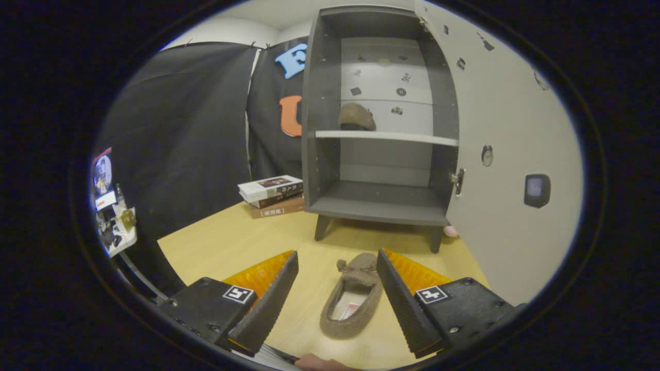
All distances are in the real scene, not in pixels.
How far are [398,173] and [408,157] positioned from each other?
0.234 ft

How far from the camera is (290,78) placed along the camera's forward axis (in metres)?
0.755

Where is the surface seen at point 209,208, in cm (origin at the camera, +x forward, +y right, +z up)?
(76.7, -74.0, -14.3)

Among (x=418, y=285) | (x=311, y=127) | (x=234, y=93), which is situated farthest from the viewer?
(x=234, y=93)

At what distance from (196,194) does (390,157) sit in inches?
38.98

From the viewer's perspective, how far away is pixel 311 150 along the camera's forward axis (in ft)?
1.154

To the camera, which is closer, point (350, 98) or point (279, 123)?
point (350, 98)

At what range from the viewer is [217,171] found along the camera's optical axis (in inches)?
31.12

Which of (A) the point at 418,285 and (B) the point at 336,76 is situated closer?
(A) the point at 418,285

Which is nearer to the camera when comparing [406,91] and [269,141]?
[406,91]

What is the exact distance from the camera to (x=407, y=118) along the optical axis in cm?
47.0

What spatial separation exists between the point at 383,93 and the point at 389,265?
1.894 feet

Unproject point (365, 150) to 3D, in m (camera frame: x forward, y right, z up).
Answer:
(0.543, 0.105, 0.142)

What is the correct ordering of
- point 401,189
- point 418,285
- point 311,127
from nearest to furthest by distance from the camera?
point 418,285
point 311,127
point 401,189

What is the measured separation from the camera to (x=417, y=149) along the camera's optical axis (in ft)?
1.592

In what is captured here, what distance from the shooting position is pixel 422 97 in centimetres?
42.4

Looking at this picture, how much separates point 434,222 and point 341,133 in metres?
0.303

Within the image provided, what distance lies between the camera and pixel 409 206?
14.63 inches

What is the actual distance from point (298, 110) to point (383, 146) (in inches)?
22.13

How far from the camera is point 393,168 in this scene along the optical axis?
53.3 cm

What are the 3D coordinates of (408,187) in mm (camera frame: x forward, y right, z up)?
(494, 235, -2)

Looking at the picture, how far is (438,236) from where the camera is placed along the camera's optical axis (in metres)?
0.321

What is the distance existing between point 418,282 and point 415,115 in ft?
1.825
